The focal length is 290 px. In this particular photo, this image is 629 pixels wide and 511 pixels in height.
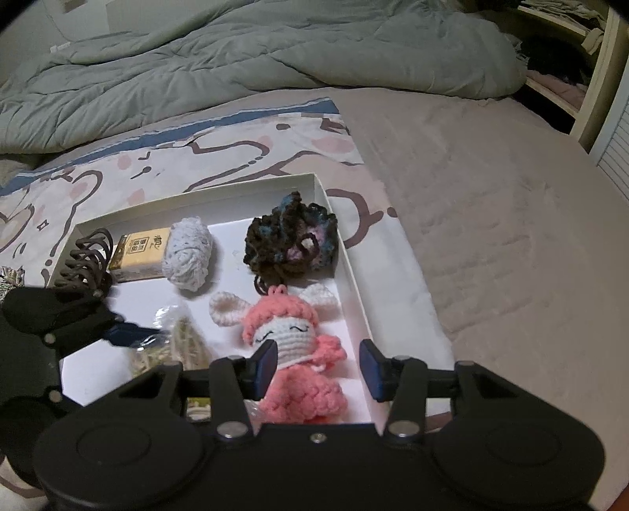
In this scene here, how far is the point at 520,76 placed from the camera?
1.974 ft

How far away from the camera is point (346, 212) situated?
312 mm

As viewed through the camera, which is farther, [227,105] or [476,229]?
[227,105]

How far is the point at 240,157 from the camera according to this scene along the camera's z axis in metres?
0.407

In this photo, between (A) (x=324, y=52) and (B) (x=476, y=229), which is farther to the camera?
(A) (x=324, y=52)

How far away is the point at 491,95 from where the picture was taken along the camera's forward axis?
64.1 cm

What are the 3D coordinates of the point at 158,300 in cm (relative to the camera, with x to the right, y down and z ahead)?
(-16.6, 2.8, 26.4)

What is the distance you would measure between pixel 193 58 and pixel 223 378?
820mm

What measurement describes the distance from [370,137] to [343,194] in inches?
8.25

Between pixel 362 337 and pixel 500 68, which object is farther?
pixel 500 68

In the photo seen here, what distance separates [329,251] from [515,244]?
0.885 ft

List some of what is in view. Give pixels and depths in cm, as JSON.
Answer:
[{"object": "dark crocheted scrunchie", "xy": [291, 240], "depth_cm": 25.3}, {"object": "cartoon-print cloth", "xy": [220, 157], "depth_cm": 40.9}, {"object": "pink crocheted bunny doll", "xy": [299, 354], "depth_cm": 19.5}, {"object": "white yarn ball", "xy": [189, 252], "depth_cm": 25.2}, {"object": "grey-green duvet", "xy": [236, 59], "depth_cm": 54.5}, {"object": "gold packet", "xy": [138, 252], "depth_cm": 26.8}]

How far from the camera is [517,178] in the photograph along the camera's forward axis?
16.56 inches

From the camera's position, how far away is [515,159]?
45.8cm

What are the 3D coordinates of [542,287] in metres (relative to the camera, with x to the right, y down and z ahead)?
(0.280, 0.019, 0.294)

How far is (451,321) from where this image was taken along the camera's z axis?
10.78 inches

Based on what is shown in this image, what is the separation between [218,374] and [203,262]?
0.197m

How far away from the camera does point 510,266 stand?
0.314 meters
